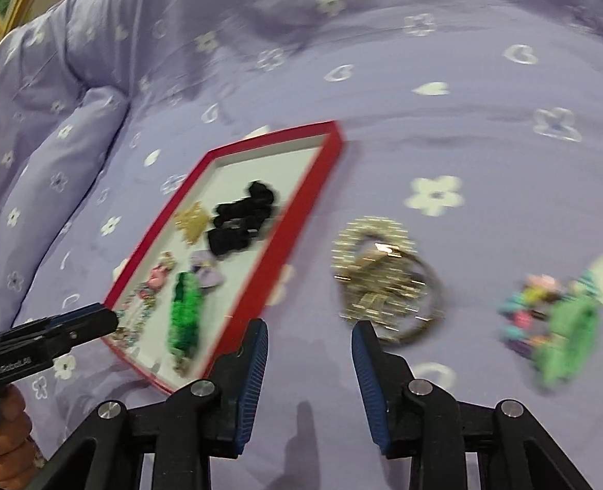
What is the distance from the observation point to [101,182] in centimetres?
60.8

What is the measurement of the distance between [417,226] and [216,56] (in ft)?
1.594

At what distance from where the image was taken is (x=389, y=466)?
0.406ft

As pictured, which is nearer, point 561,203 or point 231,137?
point 561,203

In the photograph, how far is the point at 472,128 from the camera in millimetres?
242

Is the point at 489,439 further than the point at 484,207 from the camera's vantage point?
No

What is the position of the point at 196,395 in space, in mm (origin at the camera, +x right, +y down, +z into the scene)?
(-28, 40, 75)

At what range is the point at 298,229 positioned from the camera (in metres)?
0.259

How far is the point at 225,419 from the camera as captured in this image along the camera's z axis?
0.232 ft

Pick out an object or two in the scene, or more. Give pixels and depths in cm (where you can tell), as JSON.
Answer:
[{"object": "rhinestone rings", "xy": [375, 274]}, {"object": "tray", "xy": [293, 213], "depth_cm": 25.4}]

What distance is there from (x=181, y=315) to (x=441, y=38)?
0.444 meters

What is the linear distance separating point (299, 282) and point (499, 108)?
0.811ft

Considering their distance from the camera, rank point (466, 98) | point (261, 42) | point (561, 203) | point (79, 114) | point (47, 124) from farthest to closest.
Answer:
1. point (47, 124)
2. point (79, 114)
3. point (261, 42)
4. point (466, 98)
5. point (561, 203)

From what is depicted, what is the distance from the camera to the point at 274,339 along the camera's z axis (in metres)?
0.208

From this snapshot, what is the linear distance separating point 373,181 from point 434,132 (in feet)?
0.253

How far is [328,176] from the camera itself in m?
0.294

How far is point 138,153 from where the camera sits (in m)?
0.575

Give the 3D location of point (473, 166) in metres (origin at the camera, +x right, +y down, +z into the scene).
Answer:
(0.138, -0.063, 0.222)
